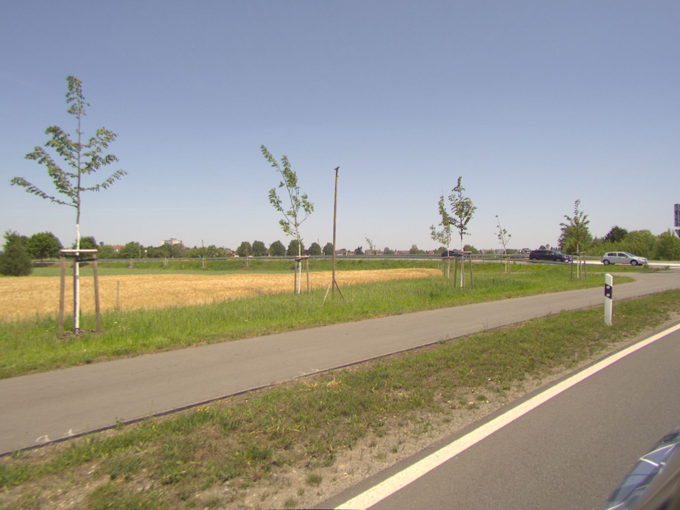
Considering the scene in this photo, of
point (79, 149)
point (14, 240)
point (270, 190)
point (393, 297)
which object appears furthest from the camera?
point (14, 240)

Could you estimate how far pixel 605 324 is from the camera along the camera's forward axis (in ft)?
29.2

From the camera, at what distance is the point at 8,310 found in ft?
41.7

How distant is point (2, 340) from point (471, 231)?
663 inches

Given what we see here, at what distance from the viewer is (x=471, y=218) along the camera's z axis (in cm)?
1866

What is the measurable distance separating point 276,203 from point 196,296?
5.16 meters

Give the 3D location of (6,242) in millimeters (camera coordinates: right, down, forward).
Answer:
(-47391, -1724, 57254)

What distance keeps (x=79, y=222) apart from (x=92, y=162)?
131 centimetres

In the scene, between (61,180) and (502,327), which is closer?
(61,180)

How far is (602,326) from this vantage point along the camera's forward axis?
8.46 metres

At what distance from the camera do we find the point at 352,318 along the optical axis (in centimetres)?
1110

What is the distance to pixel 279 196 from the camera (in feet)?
61.3

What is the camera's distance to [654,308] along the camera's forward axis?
11293mm

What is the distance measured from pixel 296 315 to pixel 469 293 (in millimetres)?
8397

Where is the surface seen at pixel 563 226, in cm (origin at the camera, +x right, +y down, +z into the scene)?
(1456, -180, 2843)

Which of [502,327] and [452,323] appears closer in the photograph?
[502,327]

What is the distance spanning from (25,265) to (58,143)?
208ft

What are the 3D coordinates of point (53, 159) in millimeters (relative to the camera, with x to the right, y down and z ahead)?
(-5843, -1870, 8243)

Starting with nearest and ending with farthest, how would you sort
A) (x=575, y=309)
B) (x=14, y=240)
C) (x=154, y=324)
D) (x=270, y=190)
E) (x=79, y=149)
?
(x=79, y=149) < (x=154, y=324) < (x=575, y=309) < (x=270, y=190) < (x=14, y=240)

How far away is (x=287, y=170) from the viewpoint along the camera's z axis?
59.9ft

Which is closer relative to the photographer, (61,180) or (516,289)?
(61,180)

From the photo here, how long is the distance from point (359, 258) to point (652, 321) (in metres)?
69.4

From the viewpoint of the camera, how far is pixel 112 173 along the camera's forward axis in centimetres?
884
